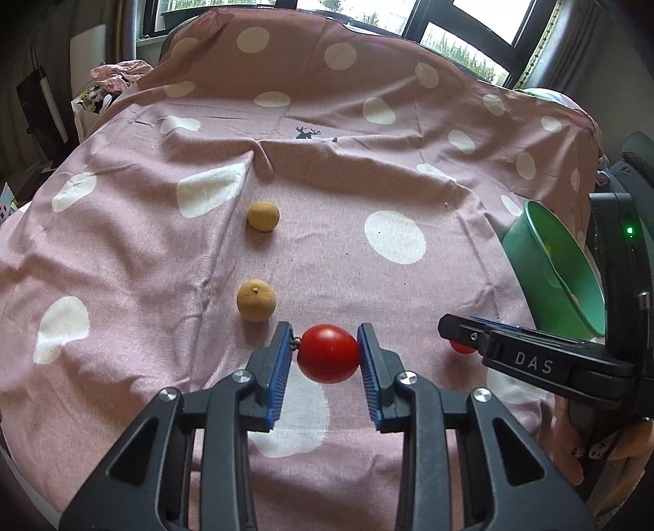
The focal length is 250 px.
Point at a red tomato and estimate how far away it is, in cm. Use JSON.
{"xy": [328, 353], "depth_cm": 10.0}
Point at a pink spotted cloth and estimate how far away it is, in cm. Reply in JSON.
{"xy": [396, 164], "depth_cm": 27.1}
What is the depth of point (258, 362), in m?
0.09
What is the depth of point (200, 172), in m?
0.21
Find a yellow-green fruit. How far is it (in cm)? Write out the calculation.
Location: (255, 297)
Edges: (256, 279), (256, 322)
Size in the image = 322 - 279 = 43 px
Actual size ≈ 2.7 cm
Depth = focal length * actual size / size in the image = 250 * 2.7 / 43 = 15.7 cm
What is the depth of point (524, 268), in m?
0.20
